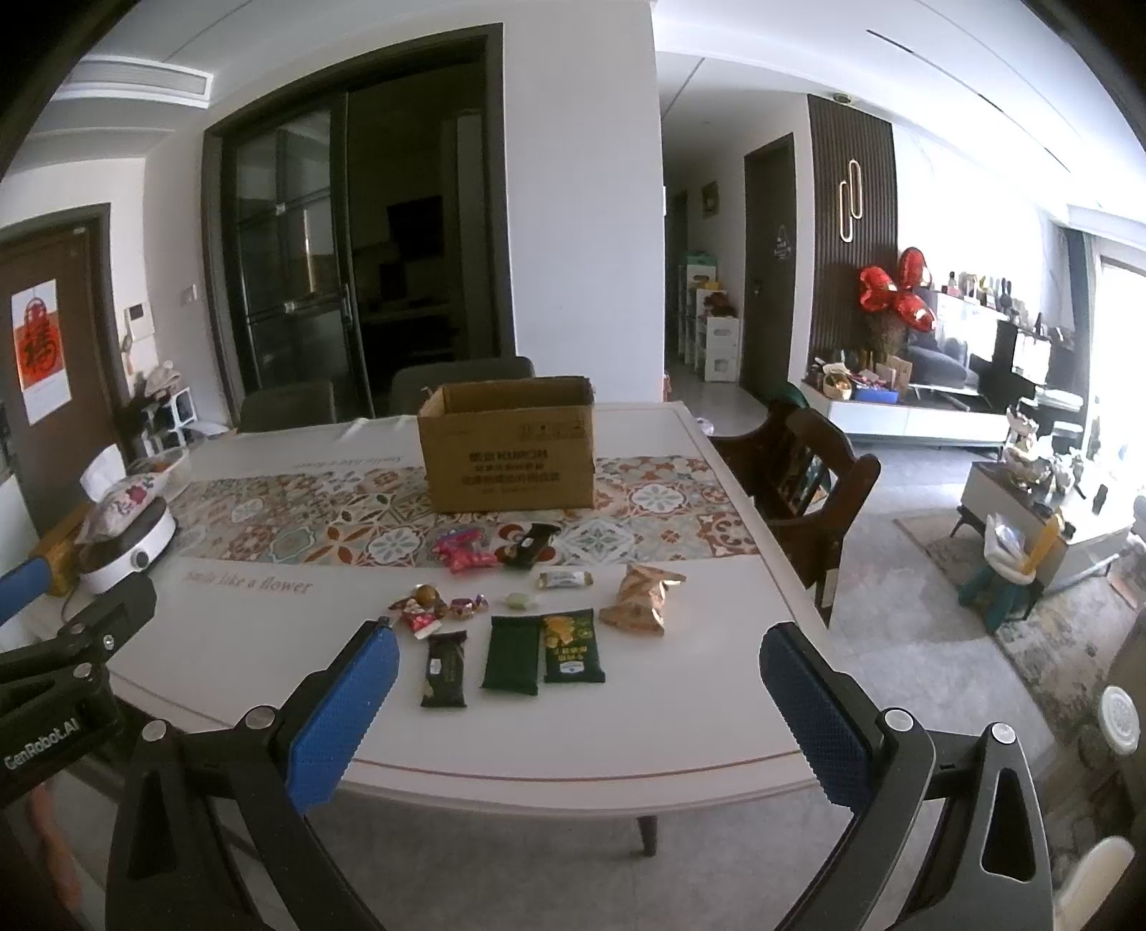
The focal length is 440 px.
If told to leave out the narrower object, which of the dark green pouch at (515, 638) or the brown cardboard box at (499, 444) would you keep?
a) the dark green pouch b) the brown cardboard box
b
Would it be wrong to call the brown cardboard box at (499, 444) the larger one compared with the dark green pouch?
a) no b) yes
a
